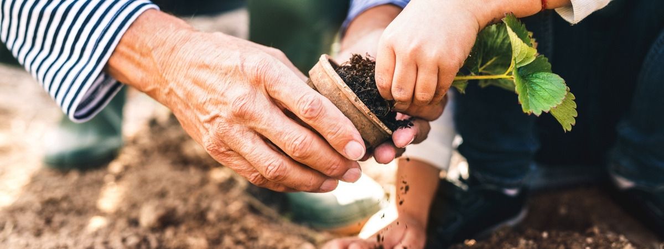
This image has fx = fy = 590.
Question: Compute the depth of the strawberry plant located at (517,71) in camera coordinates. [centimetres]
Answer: 40.3 cm

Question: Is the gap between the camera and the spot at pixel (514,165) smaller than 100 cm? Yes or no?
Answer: Yes

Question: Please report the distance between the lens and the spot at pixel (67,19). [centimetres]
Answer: 48.6 cm

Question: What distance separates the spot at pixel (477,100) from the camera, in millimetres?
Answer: 580 mm

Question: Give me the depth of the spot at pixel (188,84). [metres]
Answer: 0.454 m

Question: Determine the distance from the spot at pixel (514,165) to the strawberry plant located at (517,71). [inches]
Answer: 8.3 in

